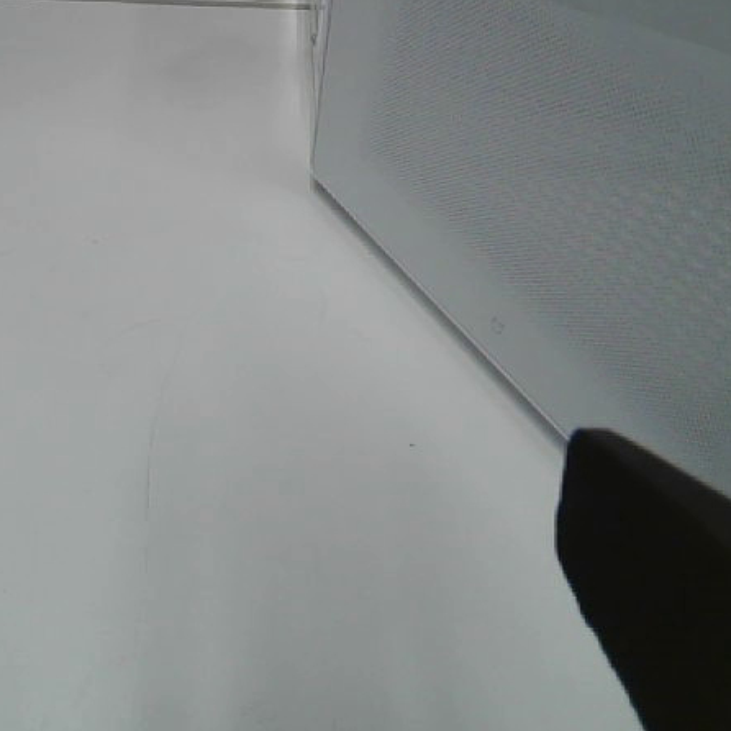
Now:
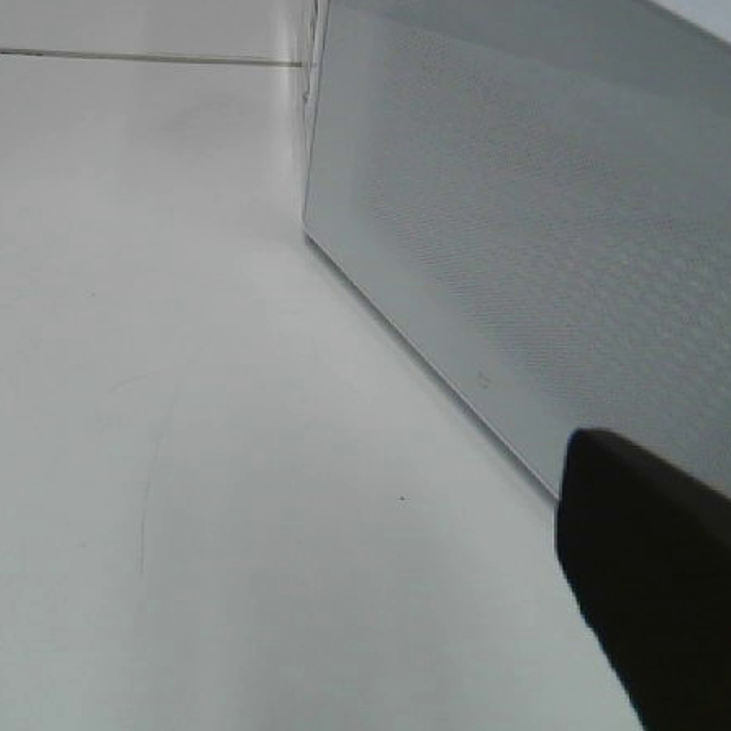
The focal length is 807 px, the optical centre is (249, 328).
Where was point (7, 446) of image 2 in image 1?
[11, 400]
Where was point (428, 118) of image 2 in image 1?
[442, 61]
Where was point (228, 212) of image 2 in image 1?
[233, 161]
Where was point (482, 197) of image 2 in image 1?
[497, 144]
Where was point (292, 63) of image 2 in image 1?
[300, 5]
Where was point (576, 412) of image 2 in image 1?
[593, 360]
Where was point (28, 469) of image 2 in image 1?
[32, 423]
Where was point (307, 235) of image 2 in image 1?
[315, 180]
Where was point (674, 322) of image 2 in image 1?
[693, 274]
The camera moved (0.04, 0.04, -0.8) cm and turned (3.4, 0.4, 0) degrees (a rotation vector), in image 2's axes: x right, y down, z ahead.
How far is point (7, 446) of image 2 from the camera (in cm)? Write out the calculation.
Match in image 1: (11, 400)
Lens distortion: small
With the camera's turn undone = (11, 400) rotated by (-3.4, -0.4, 0) degrees = (3, 449)
Parallax in x = 3 - 7 = -4 px, too small to triangulate
Estimated depth ~ 44.7 cm
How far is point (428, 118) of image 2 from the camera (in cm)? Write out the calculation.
Match in image 1: (442, 61)
Lens distortion: small
With the camera's turn undone = (442, 61) rotated by (-3.4, -0.4, 0) degrees = (433, 114)
Parallax in x = 433 - 428 = 5 px, too small to triangulate
Estimated depth ~ 40.8 cm
